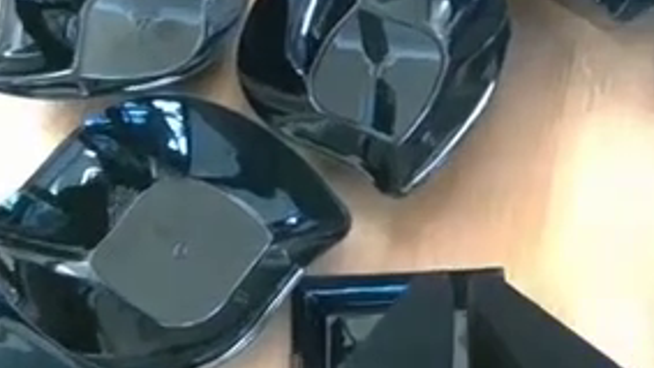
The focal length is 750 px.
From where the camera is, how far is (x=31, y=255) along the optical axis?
22.8cm

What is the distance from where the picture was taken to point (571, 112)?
0.25 m

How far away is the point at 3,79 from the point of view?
252mm

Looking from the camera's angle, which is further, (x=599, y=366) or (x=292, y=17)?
(x=292, y=17)

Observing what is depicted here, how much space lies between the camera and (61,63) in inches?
10.29

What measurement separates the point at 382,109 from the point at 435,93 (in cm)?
1.8

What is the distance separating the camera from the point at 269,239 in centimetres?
23.3

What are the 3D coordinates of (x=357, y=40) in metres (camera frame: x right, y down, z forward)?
(0.011, -0.048, 0.253)

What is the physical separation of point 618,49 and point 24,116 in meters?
0.21

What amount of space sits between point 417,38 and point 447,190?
0.172 ft

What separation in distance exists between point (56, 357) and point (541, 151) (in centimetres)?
16.6

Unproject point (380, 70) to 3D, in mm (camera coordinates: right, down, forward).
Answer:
(18, -38, 248)

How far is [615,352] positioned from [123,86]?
0.18 m

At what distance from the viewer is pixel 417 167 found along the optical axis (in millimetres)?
225

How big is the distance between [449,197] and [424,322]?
0.16 meters

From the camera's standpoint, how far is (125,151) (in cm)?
23.7

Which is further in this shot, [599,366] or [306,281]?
[306,281]

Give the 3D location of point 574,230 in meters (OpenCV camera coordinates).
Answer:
(0.080, 0.015, 0.235)

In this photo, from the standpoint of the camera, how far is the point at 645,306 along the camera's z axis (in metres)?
0.22

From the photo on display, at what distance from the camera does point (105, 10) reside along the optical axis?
0.878 feet

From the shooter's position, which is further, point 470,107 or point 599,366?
point 470,107
